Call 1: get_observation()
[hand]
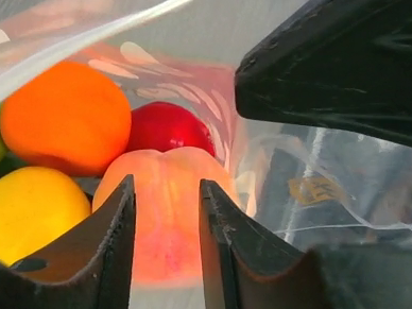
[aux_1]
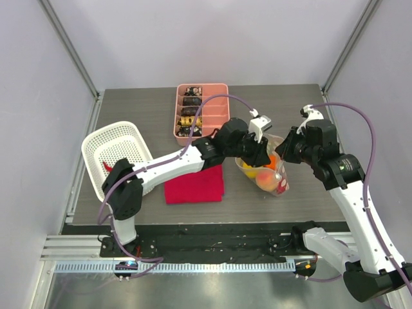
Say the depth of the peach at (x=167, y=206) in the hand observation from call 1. 8.1 inches
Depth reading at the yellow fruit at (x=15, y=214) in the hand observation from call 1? 8.3 inches
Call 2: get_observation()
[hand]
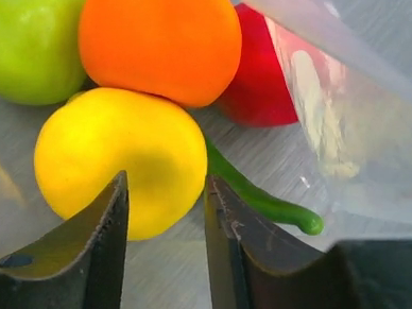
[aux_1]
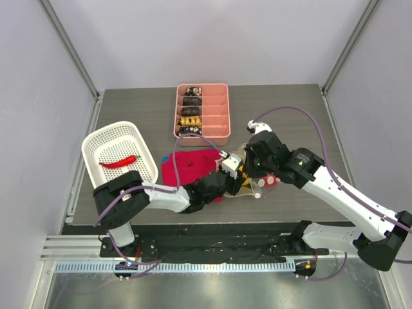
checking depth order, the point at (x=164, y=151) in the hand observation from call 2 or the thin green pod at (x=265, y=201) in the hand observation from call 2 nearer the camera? the point at (x=164, y=151) in the hand observation from call 2
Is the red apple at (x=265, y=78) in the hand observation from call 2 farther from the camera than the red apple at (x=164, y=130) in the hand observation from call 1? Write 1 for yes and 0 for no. 0
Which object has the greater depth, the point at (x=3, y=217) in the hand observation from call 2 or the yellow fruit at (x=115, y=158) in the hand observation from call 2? the point at (x=3, y=217) in the hand observation from call 2
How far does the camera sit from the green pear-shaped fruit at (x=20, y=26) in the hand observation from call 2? 7.5 inches
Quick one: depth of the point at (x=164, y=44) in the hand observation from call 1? 15.2 inches
